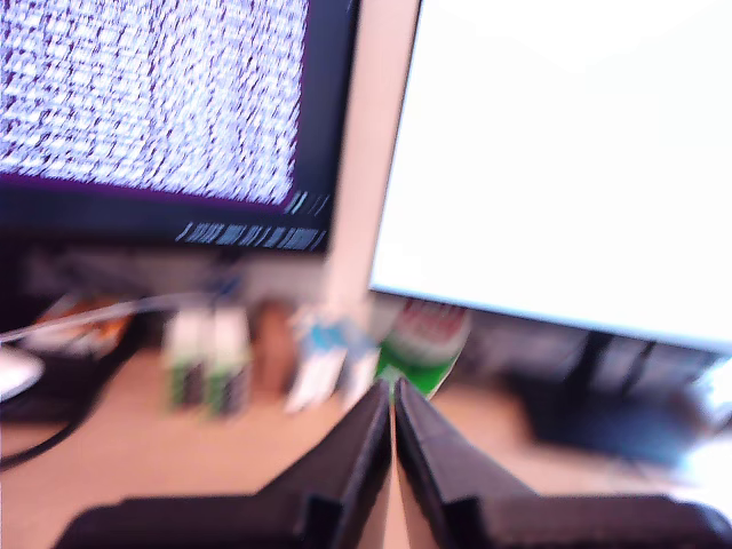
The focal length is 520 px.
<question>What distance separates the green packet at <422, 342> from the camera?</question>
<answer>597 millimeters</answer>
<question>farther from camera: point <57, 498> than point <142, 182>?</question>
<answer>no</answer>
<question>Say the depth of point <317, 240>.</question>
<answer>546 millimeters</answer>
